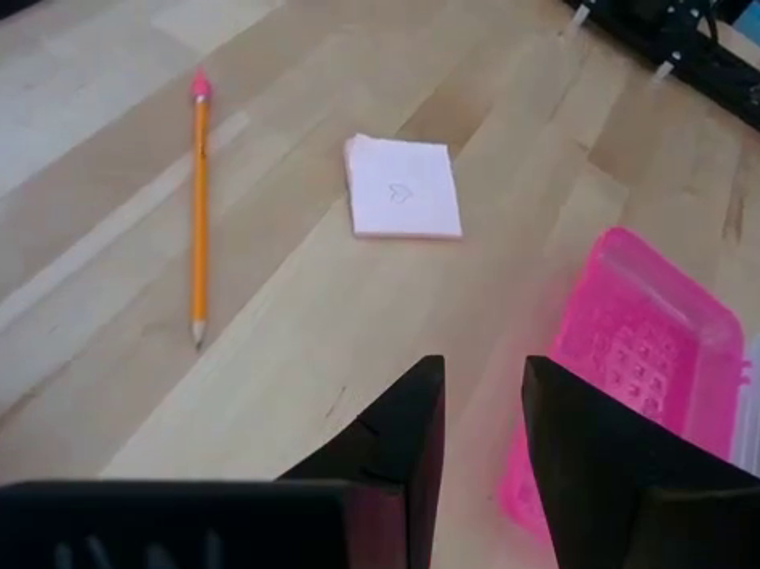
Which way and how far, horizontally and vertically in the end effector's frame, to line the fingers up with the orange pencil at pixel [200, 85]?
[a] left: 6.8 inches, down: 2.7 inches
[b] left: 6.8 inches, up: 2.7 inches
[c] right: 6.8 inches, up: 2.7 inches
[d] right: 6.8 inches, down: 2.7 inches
[b]

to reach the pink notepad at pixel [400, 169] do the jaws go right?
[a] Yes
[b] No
[b]

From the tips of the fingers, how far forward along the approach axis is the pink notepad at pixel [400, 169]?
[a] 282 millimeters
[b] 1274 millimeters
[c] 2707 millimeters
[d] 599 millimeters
[a]

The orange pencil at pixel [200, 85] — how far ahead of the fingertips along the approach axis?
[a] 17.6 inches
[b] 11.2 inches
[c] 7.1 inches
[b]

